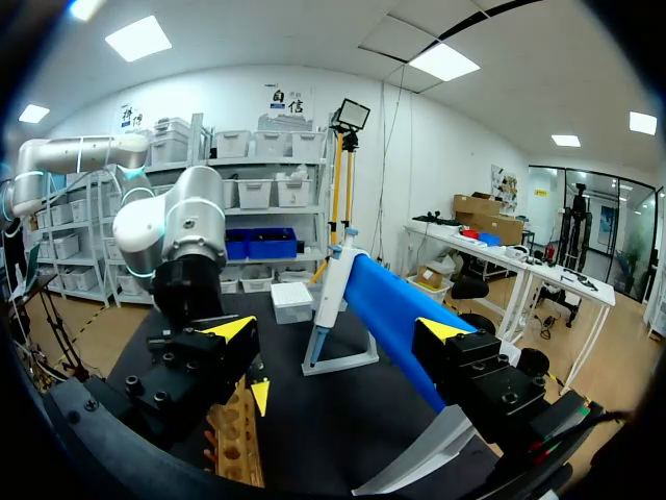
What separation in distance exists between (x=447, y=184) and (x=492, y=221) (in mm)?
883

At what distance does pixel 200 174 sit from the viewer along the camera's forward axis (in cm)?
30.1

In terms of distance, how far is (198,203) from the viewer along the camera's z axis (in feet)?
0.84

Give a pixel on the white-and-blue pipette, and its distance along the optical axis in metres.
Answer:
(330, 292), 0.291 metres

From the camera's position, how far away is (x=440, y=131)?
2.69m

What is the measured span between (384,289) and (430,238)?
2112 mm

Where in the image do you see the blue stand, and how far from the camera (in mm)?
[391,313], 202 mm

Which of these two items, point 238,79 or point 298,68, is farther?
point 298,68

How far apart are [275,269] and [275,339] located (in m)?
1.74

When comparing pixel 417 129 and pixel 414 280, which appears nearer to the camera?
pixel 414 280

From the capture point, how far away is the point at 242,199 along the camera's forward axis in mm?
1589

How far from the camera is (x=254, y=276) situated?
2062mm

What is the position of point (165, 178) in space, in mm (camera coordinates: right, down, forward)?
(-1768, -669, 1677)

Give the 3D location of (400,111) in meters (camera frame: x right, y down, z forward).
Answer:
(0.823, -1.734, 2.438)

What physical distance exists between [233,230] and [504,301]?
3303mm

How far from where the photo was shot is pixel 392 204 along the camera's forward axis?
2.69 metres

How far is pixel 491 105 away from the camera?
216.3 cm

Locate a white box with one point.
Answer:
(290, 302)

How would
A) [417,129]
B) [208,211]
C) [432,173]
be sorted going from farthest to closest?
1. [432,173]
2. [417,129]
3. [208,211]

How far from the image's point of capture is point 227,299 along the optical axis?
25.67 inches
